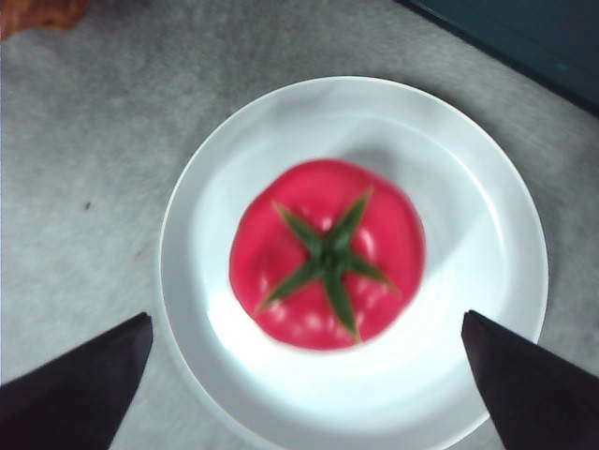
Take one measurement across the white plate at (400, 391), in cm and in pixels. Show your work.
Real size ≈ 18.6 cm
Opposite edges: (160, 263), (547, 263)
Size in pixels = 547 - 160 = 387 px
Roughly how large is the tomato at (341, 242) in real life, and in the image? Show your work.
Real size ≈ 7.8 cm
Opposite edges: (259, 325), (396, 188)
Size in pixels = sqrt((396 - 259)^2 + (325 - 188)^2) = 194 px
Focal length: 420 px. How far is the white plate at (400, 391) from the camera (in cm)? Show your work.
Depth = focal length * real size / size in pixels = 420 * 18.6 / 387 = 20.2 cm
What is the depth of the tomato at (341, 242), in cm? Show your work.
Depth = focal length * real size / size in pixels = 420 * 7.8 / 194 = 16.9 cm
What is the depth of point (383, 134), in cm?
21.2
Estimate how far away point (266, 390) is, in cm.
22.6
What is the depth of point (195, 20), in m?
0.23
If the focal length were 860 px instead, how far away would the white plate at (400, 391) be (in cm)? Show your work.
Depth = focal length * real size / size in pixels = 860 * 18.6 / 387 = 41.3 cm
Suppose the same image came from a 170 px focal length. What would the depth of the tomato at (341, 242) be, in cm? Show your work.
Depth = focal length * real size / size in pixels = 170 * 7.8 / 194 = 6.8 cm
